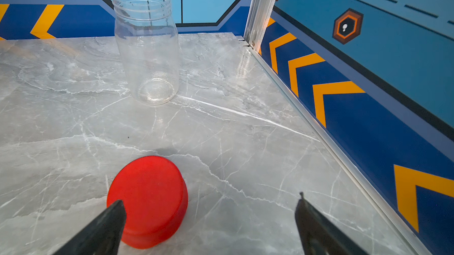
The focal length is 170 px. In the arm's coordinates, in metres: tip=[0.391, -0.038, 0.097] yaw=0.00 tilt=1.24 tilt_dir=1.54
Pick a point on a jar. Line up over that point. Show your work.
Jar: at (147, 34)
Where the gripper would land: (202, 241)
Error right in the picture ≈ -0.074 m
Error up in the picture ≈ 0.159 m
Picture right, in the arm's axes = (cos(yaw), sin(yaw)) = (cos(0.00), sin(0.00)) = (1.000, 0.000)
Picture up, in the arm's axes = (-sin(yaw), cos(yaw)) = (0.000, 1.000)
Move = error right · picture right + error up · picture up = -0.074 · (1.000, 0.000) + 0.159 · (0.000, 1.000) = (-0.074, 0.159) m
New position = tip + move = (0.391, -0.038) + (-0.074, 0.159) = (0.317, 0.121) m
Distance to move = √((-0.074)² + 0.159²) = 0.175 m
Already lined up (within 0.02 m)? 0.175 ≥ 0.02, so no
